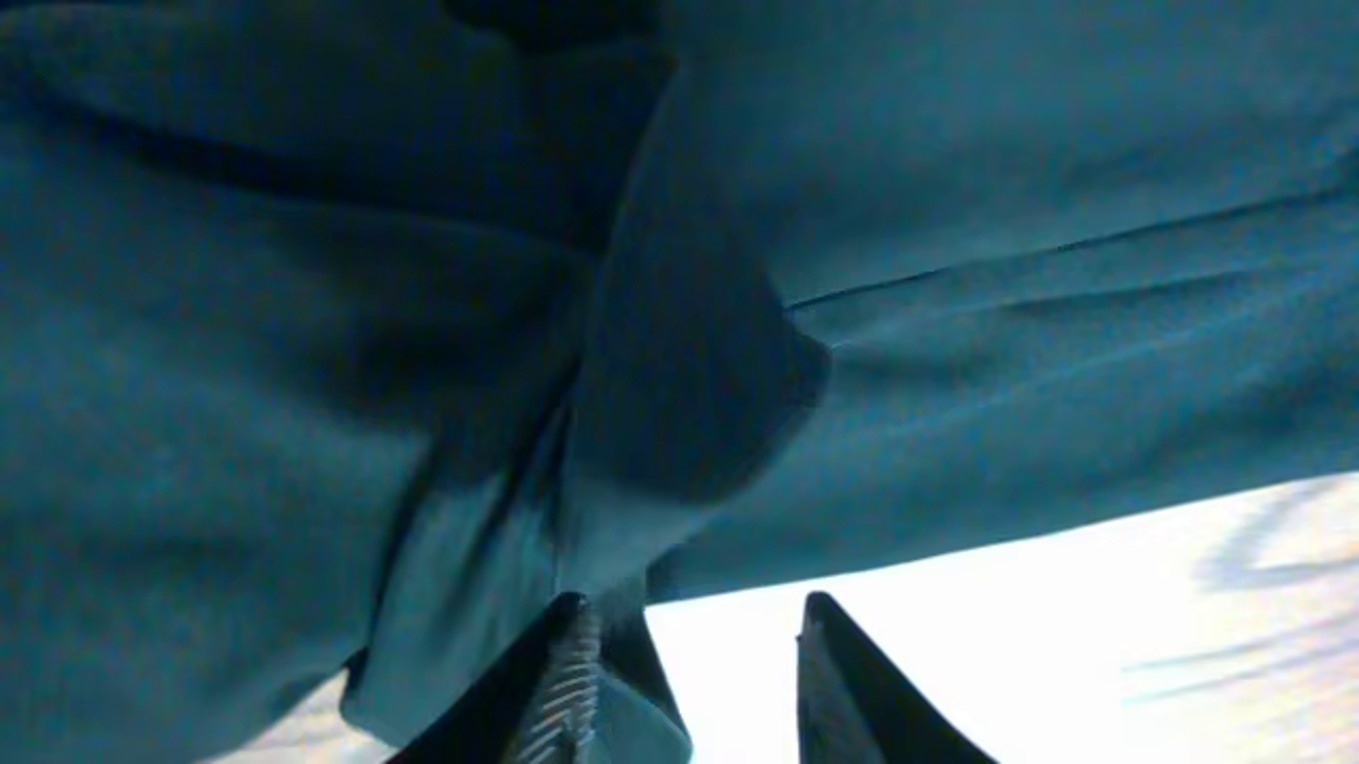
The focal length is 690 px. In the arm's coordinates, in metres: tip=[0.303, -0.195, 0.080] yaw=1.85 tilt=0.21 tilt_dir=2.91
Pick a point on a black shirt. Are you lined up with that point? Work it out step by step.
Black shirt: pixel (635, 276)
Going straight down, the gripper lands at: (649, 442)
Gap right in the picture ≈ -0.003 m
Gap up in the picture ≈ 0.038 m
Picture right, in the arm's axes = (cos(yaw), sin(yaw)) = (cos(1.85), sin(1.85)) = (-0.276, 0.961)
Picture up, in the arm's axes = (-sin(yaw), cos(yaw)) = (-0.961, -0.276)
Move = gap right * picture right + gap up * picture up = -0.003 * (-0.276, 0.961) + 0.038 * (-0.961, -0.276) = (-0.036, -0.013) m
New position = tip + move = (0.303, -0.195) + (-0.036, -0.013) = (0.267, -0.208) m
Distance to move = sqrt((-0.036)^2 + (-0.013)^2) = 0.038 m
Lined up (within 0.02 m)? 0.038 >= 0.02, so no
